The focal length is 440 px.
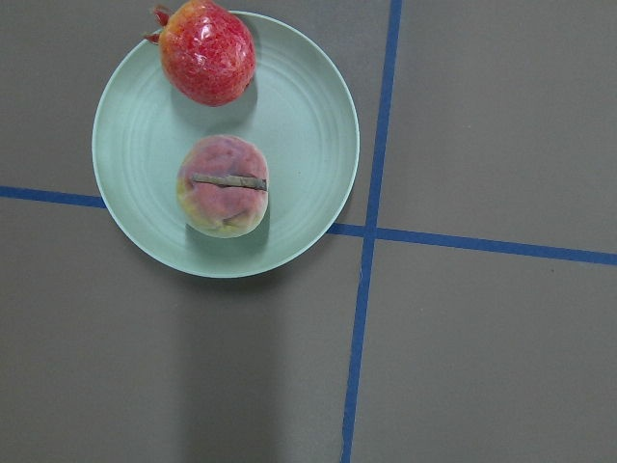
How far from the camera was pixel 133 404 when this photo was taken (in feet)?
1.330

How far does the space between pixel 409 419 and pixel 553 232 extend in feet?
0.700

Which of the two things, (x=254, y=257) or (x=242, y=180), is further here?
(x=254, y=257)

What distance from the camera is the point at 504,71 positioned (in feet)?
1.339

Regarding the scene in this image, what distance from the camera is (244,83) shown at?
1.196 feet

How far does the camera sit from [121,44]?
0.415 meters

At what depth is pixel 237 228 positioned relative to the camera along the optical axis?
1.136 ft

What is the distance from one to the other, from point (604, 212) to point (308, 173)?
27.1 cm

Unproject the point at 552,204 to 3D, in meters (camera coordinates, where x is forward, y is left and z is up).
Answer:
(0.404, -0.222, 0.023)

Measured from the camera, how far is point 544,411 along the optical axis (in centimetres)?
39.9

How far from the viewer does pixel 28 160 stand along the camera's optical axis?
0.413 m

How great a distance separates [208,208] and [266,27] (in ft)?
0.568

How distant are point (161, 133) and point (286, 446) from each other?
305 mm

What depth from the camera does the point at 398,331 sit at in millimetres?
403

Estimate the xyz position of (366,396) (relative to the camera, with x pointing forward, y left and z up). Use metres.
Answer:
(0.402, -0.053, -0.151)

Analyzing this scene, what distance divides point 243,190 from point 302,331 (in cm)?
14.6

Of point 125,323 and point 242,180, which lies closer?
point 242,180

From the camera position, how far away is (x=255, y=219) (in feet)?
1.154

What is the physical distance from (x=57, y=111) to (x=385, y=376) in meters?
0.389

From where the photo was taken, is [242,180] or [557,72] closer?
[242,180]

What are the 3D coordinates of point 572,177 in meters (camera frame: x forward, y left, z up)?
(0.404, -0.240, 0.048)
